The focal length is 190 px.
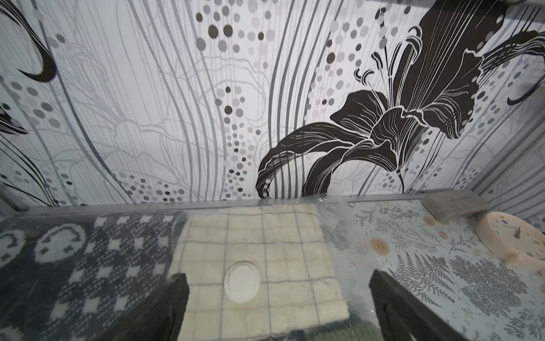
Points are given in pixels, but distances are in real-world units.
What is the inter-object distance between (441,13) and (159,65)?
1.509ft

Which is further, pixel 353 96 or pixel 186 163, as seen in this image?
pixel 186 163

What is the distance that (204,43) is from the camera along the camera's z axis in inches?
11.60

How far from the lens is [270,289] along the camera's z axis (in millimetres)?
296

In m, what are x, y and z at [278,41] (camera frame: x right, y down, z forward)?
(0.004, -0.194, 0.306)

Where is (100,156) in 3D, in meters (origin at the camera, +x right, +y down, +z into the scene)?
(-0.349, -0.028, 0.381)

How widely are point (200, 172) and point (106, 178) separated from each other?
197mm

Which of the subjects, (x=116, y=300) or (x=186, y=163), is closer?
(x=116, y=300)

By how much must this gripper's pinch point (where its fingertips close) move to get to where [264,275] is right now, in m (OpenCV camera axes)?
(-0.018, 0.106, 0.213)

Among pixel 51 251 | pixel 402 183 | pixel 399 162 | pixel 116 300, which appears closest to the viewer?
pixel 116 300

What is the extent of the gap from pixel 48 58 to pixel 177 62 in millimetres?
178

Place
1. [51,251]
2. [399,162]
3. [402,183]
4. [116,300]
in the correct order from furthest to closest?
1. [402,183]
2. [399,162]
3. [51,251]
4. [116,300]

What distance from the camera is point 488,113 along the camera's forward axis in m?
0.443

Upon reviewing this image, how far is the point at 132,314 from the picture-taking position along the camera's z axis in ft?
0.223

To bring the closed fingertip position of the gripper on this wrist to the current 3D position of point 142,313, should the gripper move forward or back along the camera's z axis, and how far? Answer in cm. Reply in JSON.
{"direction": "back", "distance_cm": 2.8}

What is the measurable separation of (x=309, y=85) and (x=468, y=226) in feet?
1.703

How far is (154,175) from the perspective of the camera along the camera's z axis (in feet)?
1.391

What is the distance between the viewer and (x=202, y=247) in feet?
1.070

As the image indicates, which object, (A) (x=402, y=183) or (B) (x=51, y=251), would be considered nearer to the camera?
(B) (x=51, y=251)

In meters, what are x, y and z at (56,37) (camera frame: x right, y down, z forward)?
(-0.304, -0.175, 0.267)

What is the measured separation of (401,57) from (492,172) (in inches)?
18.48

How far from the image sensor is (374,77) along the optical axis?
362 mm

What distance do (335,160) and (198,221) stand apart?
332 mm

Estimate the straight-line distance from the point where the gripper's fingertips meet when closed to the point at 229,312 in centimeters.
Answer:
23.1

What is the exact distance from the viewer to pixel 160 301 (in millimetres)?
75

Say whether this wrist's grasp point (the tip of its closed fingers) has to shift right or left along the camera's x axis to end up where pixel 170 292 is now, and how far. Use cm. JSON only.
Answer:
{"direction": "left", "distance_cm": 4.5}

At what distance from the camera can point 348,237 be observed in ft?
1.402
